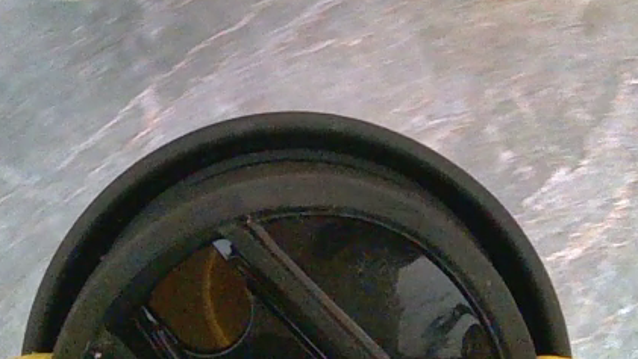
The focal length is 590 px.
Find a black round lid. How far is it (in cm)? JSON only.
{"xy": [294, 346], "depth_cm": 8.4}
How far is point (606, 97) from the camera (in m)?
0.216
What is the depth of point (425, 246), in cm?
8.1
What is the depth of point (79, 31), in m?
0.207
